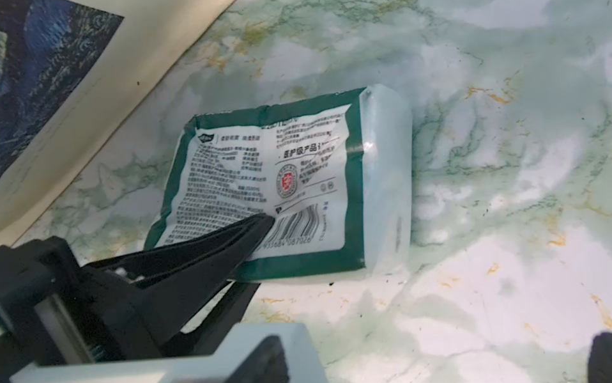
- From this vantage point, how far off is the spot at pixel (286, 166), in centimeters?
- 24.9 centimeters.
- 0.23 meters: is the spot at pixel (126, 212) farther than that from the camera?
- Yes.
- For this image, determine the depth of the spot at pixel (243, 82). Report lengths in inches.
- 13.1 inches.
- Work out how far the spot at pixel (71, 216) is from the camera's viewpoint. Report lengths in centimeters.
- 42.5 centimeters.
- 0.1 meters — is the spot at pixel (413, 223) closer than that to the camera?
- No.
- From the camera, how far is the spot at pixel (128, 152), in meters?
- 0.394 meters.
